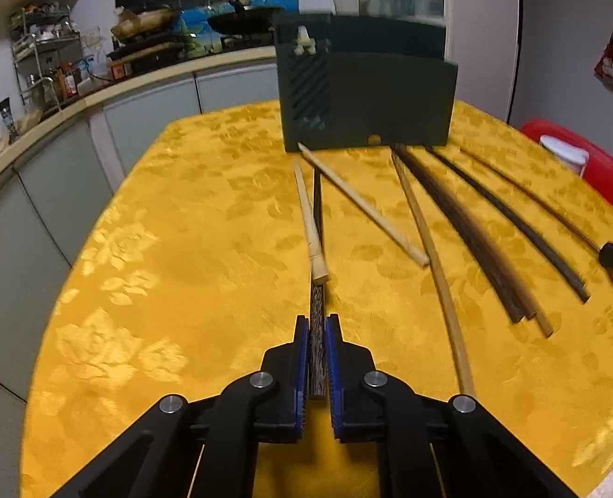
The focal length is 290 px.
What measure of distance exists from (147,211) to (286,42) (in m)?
0.220

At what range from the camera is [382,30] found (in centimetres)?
25.6

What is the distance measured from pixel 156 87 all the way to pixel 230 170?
796 millimetres

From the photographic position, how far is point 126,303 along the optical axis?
0.549 feet

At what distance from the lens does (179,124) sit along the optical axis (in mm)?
479

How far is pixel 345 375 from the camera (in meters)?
0.078

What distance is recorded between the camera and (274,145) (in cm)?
34.1

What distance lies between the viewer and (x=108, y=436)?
0.325 ft

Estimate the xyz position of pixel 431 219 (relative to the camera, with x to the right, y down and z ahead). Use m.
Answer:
(0.101, -0.024, 0.215)

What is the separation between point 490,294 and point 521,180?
20.7cm

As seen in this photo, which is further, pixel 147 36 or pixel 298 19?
pixel 147 36

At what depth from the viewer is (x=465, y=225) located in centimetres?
20.0

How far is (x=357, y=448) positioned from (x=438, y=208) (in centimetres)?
19.6

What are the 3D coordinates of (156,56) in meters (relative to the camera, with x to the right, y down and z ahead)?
(-0.593, -0.759, 0.826)

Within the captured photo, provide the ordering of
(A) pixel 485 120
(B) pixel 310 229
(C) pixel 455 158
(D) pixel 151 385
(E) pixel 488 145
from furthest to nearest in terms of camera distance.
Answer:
(A) pixel 485 120, (E) pixel 488 145, (C) pixel 455 158, (B) pixel 310 229, (D) pixel 151 385

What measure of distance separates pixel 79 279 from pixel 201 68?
86.9 cm

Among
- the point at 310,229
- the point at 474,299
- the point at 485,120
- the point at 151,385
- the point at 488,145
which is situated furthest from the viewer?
the point at 485,120

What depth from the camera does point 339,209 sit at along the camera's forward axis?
22.9 cm

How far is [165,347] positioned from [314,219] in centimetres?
13.9

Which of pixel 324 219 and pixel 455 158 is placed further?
pixel 455 158

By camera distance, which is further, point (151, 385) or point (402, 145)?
point (402, 145)

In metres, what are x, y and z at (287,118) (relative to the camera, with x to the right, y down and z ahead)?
(-0.021, -0.143, 0.291)

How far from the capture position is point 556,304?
0.140 m
